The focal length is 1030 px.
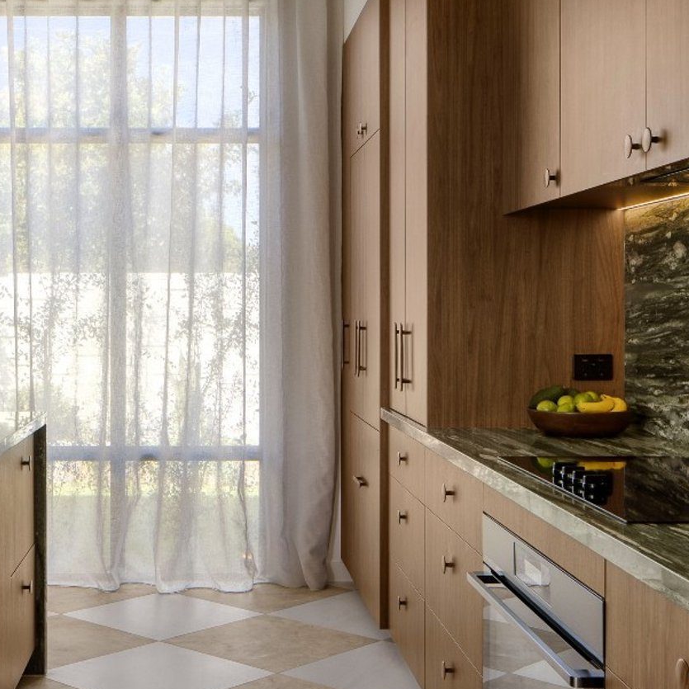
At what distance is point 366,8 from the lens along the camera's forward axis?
13.0 ft

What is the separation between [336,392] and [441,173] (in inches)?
65.6

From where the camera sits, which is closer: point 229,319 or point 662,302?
point 662,302

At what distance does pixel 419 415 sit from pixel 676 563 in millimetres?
1769

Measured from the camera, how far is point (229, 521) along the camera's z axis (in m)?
4.56

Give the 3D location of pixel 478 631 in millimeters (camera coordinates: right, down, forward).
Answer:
(314, 673, 2468)

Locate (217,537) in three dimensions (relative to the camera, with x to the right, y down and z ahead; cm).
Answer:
(-56, 85, 457)

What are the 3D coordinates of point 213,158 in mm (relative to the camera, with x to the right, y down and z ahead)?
(-578, -818, 4489)

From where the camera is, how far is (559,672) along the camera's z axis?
1836 millimetres

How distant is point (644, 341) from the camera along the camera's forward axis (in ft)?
9.80

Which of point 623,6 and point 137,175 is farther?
point 137,175

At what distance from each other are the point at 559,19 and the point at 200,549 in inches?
113

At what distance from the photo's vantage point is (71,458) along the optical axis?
14.8 ft

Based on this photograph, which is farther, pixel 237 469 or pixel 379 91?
pixel 237 469

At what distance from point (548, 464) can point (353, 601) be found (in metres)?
2.24

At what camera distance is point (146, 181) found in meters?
4.48

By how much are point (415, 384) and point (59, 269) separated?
1946 millimetres

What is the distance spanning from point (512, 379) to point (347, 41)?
200 centimetres

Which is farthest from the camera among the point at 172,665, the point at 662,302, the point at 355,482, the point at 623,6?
the point at 355,482

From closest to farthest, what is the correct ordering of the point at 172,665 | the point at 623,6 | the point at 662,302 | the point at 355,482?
the point at 623,6 < the point at 662,302 < the point at 172,665 < the point at 355,482

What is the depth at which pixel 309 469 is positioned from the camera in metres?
4.53

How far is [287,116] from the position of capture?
448 cm

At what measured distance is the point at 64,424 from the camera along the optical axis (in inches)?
177
